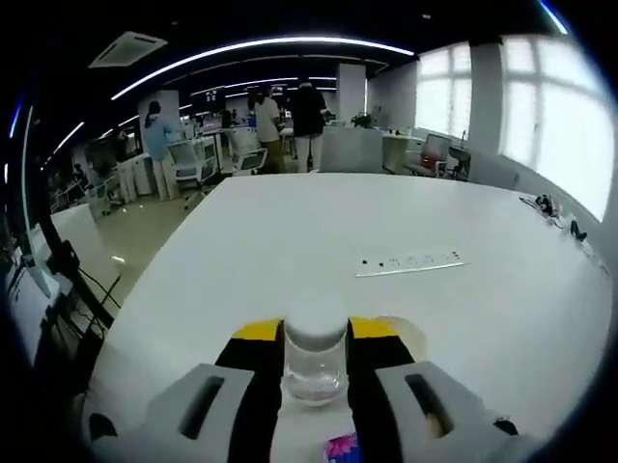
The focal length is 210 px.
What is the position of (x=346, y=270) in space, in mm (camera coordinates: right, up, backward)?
(56, -74, -364)

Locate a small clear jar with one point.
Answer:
(315,357)

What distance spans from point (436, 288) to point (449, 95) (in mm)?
3701

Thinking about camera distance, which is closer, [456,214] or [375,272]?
[375,272]

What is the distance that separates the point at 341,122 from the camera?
12.385ft

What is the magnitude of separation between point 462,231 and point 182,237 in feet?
2.499

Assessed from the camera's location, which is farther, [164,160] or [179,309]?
[164,160]

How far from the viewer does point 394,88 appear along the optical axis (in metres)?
3.937

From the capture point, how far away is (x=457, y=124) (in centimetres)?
235.3

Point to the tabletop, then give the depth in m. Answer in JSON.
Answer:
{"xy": [386, 222], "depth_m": 0.511}

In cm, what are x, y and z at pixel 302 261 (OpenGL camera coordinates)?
(-2.4, -6.1, -38.3)

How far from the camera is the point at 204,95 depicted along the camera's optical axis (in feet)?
7.706

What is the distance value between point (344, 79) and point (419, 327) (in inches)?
236.52

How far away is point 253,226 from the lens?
1.620 ft

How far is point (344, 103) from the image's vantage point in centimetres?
479.3

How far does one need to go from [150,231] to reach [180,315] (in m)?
2.399

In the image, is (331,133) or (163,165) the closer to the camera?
(331,133)

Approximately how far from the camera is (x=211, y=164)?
7.861 ft

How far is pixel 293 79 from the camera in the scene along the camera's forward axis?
456.3 centimetres
